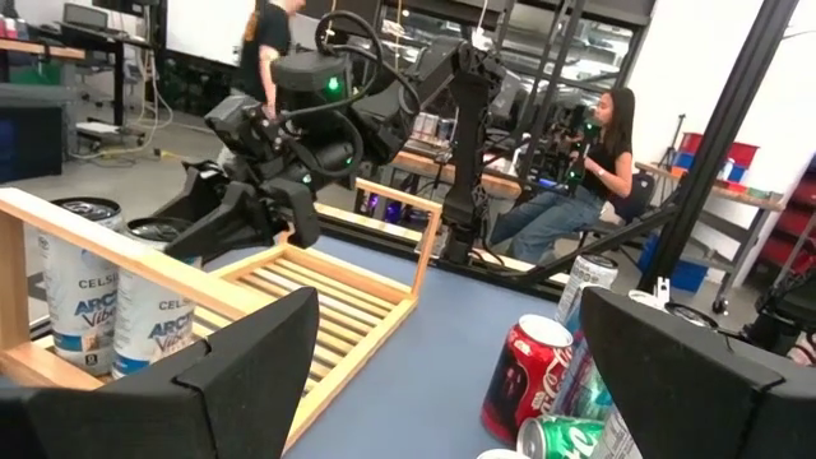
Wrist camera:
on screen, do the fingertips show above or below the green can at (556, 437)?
above
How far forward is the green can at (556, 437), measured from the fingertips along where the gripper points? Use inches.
7.5 in
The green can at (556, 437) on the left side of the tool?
no
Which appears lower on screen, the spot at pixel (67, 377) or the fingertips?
the spot at pixel (67, 377)
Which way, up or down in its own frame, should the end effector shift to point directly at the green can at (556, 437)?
down
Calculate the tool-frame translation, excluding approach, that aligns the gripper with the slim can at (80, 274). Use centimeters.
left: 27.4 cm / down: 8.7 cm
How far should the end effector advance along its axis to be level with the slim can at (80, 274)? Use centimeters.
19.6 cm
